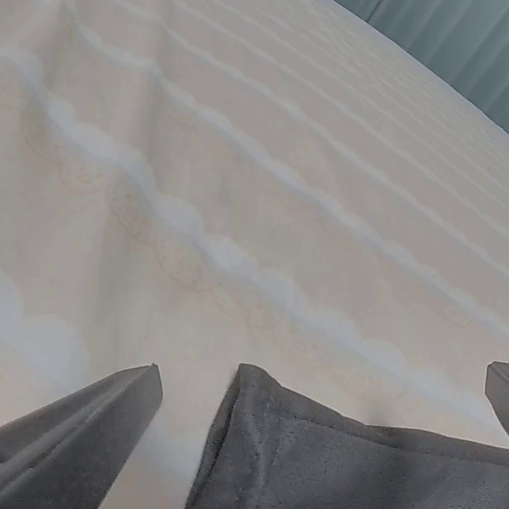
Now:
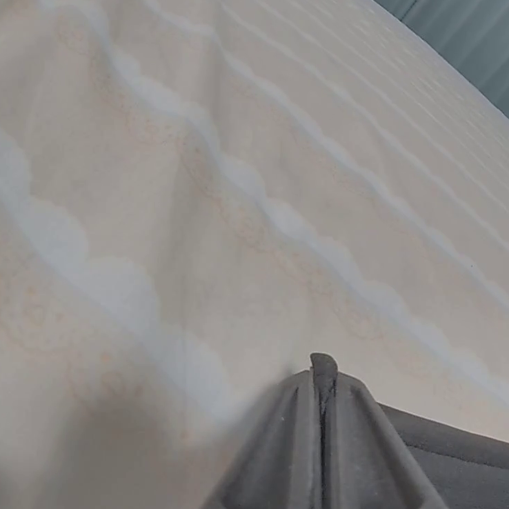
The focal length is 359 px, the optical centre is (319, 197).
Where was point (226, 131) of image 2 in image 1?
[163, 169]
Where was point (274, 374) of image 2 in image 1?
[210, 415]
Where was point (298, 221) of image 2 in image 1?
[239, 254]
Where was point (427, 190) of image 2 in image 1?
[385, 201]
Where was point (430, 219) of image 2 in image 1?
[387, 232]
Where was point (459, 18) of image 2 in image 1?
[425, 14]
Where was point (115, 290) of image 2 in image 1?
[50, 346]
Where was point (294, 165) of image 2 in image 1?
[235, 196]
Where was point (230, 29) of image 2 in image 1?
[174, 56]
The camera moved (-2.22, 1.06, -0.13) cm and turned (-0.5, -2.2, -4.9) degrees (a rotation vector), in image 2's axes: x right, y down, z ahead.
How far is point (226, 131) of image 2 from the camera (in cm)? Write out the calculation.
In image 1: (163, 169)
Lens distortion: too large to triangulate
Depth by eye ≈ 16.6 cm
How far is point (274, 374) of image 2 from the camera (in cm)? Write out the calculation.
In image 1: (210, 415)
Lens distortion: too large to triangulate
Depth by eye ≈ 10.3 cm
